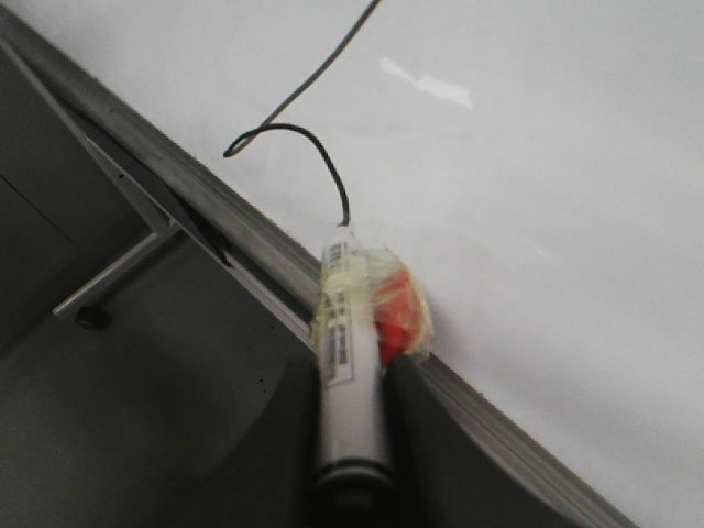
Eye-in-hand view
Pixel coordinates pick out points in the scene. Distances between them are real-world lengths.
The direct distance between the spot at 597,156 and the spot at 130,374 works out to 125.0 cm.
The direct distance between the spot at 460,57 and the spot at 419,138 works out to 2.8 cm.
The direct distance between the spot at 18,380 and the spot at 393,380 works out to 142.0 cm.
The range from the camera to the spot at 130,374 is 121.9 cm.
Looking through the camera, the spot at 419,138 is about 18.3 cm away.
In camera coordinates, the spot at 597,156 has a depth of 15.0 cm.
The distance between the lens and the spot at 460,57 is 17.0 cm.
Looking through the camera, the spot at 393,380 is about 10.0 cm away.
